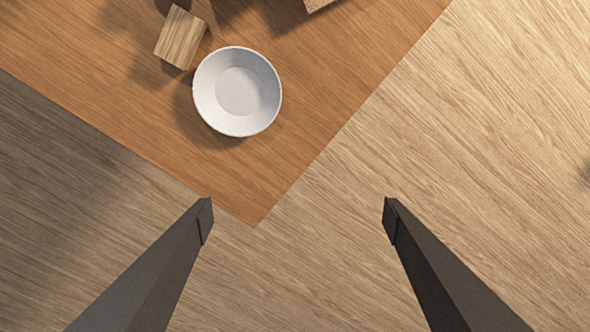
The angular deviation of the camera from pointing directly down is 21°.
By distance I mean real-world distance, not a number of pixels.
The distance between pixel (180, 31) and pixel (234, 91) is 12.2cm.
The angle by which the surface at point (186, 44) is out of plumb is 89°.
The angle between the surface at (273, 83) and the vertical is 54°.
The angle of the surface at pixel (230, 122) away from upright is 57°.
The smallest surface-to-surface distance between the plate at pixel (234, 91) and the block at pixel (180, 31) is 1.7cm.
